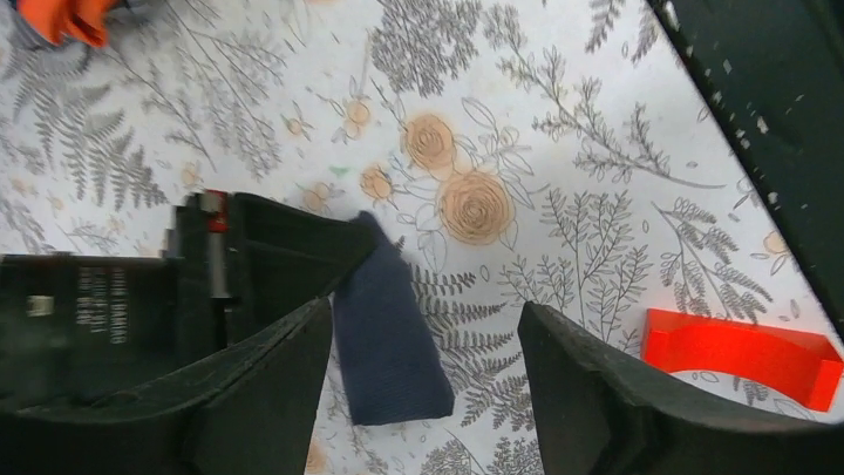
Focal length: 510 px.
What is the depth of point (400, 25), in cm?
24.6
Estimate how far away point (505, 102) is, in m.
0.24
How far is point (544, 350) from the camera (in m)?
0.12
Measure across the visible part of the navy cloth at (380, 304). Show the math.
Actual span: about 11.7 cm
Edge pixels: (361, 214), (405, 420)
Span in the image = sqrt((405 - 361)^2 + (420 - 214)^2) = 211 px
